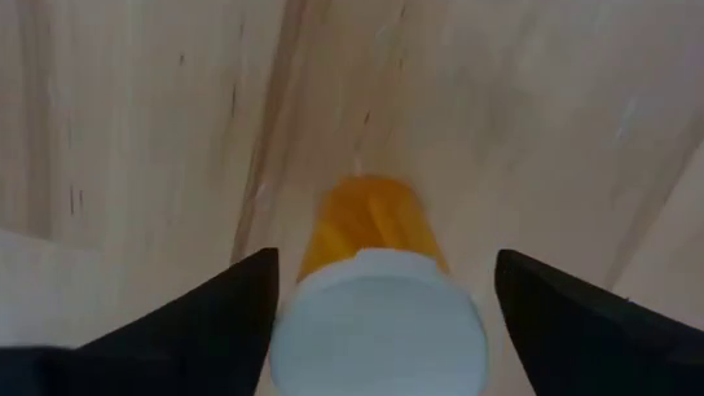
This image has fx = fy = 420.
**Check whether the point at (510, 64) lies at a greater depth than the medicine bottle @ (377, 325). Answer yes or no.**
yes

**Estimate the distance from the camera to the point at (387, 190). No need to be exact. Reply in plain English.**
I'd say 14 cm.

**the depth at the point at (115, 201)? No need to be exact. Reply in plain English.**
Somewhere near 15 cm.

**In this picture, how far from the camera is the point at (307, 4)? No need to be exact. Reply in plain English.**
Estimated at 12 cm.

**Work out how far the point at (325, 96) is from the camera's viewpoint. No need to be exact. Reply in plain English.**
Looks like 13 cm.

